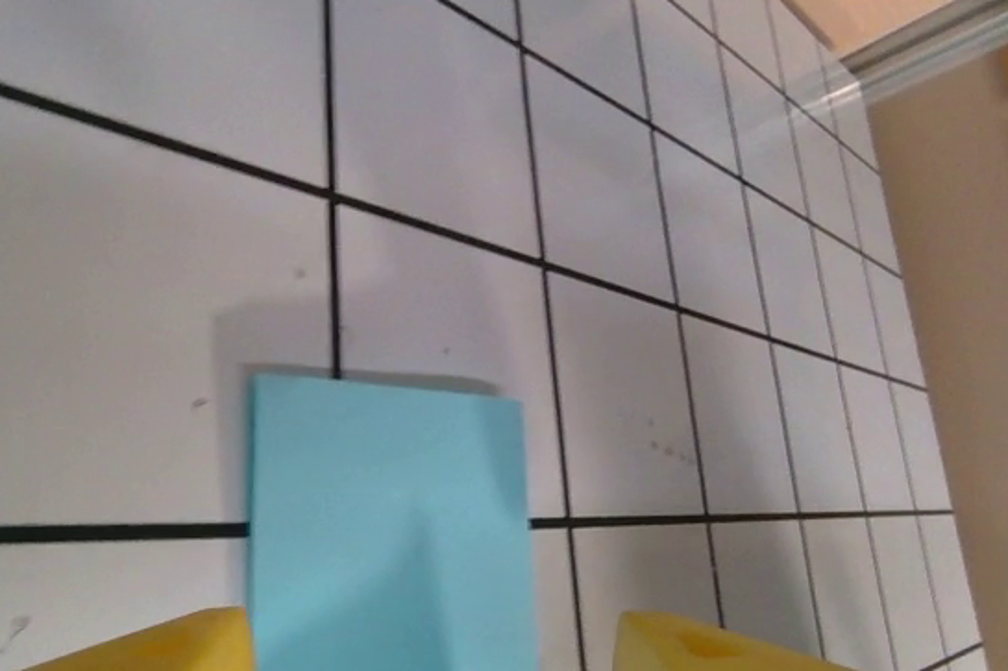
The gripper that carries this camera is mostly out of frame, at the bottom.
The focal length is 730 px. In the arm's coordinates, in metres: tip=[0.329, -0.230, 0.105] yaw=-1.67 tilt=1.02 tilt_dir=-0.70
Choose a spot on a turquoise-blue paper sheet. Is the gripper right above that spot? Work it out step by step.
Turquoise-blue paper sheet: pixel (393, 597)
Going straight down, the gripper lands at: (139, 634)
Gap right in the image ≈ 0.071 m
Gap up in the image ≈ 0.009 m
Image right, in the arm's axes = (cos(yaw), sin(yaw)) = (cos(-1.67), sin(-1.67)) = (-0.099, -0.995)
Image up, in the arm's axes = (-sin(yaw), cos(yaw)) = (0.995, -0.099)
Move = gap right * image right + gap up * image up = 0.071 * (-0.099, -0.995) + 0.009 * (0.995, -0.099) = (0.002, -0.072) m
Target = tip + move = (0.329, -0.230) + (0.002, -0.072) = (0.331, -0.302) m
Length of the move = sqrt(0.002^2 + (-0.072)^2) = 0.072 m
Lined up (within 0.02 m)? 0.072 >= 0.02, so no
